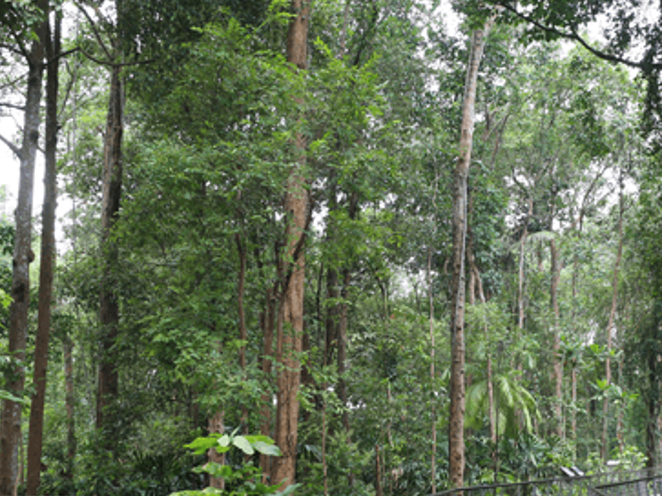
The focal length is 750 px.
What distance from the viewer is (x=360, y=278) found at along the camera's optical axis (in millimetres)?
20154

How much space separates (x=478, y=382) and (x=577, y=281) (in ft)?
35.1

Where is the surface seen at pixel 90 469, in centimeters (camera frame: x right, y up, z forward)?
(-410, -384, 1370)

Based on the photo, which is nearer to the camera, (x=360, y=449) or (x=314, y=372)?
(x=314, y=372)

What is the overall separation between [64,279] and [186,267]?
4843 mm

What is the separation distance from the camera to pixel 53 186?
12.2 m

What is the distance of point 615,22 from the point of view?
1064cm

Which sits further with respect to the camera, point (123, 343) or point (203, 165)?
point (123, 343)

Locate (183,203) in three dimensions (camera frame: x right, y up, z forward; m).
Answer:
(-2.00, 0.61, 10.81)

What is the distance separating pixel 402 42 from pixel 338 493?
9606mm

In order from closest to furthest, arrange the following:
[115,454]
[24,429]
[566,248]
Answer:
[115,454], [566,248], [24,429]

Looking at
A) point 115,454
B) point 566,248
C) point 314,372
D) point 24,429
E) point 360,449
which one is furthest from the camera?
point 24,429

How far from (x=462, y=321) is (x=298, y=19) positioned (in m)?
5.86

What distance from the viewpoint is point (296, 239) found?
35.9ft

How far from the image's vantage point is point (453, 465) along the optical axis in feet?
42.2

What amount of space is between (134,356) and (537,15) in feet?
32.8

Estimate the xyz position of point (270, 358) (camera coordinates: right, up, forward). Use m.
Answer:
(-0.82, -1.56, 10.81)

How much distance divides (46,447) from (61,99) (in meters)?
10.8

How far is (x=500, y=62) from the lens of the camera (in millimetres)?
17396

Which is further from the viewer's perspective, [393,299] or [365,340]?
[393,299]

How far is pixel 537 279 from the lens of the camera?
86.4 feet

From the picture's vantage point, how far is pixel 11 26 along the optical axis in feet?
21.5

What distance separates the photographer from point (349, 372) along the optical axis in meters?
15.7
